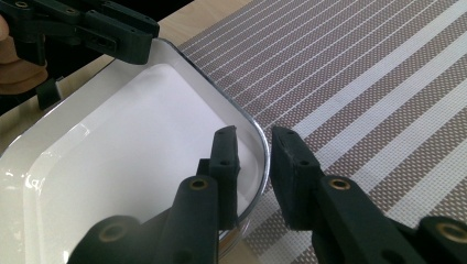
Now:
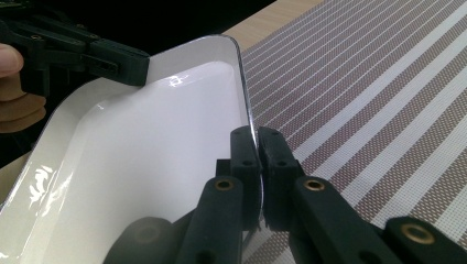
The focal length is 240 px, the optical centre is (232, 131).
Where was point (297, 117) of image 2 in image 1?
[333, 62]
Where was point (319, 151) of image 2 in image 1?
[360, 100]
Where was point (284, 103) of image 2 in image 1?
[317, 48]
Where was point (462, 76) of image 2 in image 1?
out of view
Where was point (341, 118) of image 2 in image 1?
[387, 64]
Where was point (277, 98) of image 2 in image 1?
[308, 42]
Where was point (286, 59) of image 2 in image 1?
out of view
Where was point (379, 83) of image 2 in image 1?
[436, 24]
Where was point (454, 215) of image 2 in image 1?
out of view
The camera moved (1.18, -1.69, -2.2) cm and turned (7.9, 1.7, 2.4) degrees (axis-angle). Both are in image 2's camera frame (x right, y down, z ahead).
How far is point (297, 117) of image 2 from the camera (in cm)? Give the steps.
In image 1: (333, 62)
Lens distortion: small
With the camera's turn undone = (333, 62) rotated by (-7.9, -1.7, -2.4) degrees = (320, 93)
Parallax in y = 93 - 117 = -24 px
Pixels from centre = 93 - 131 = -38 px
Depth = (focal length × move down - pixels from centre × move ahead) / parallax = (240 × (-1.69) - (-38) × (-2.2)) / (-24) = (-405.6 - 83.6) / (-24) = -489.2 / (-24) = 20.4 cm
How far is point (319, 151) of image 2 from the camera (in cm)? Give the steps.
In image 1: (360, 100)
Lens distortion: small
With the camera's turn undone = (360, 100) rotated by (-7.9, -1.7, -2.4) degrees = (349, 128)
Parallax in x = 349 - 319 = 30 px
Pixels from centre = 349 - 232 = 117 px
Depth = (focal length × move right - pixels from centre × move ahead) / parallax = (240 × 1.18 - 117 × (-2.2)) / 30 = (283.2 - (-257.4)) / 30 = 540.6 / 30 = 18.0 cm
